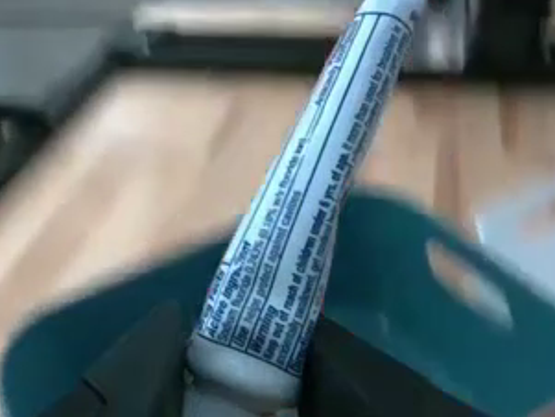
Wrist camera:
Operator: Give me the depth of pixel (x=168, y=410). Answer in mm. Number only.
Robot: 76
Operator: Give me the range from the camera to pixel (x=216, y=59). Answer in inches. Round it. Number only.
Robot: 23
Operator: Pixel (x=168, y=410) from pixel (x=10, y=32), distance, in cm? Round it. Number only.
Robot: 323
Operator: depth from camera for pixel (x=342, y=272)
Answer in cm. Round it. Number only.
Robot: 32
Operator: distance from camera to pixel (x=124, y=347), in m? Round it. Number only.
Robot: 0.08
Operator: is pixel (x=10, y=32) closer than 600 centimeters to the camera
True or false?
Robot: true
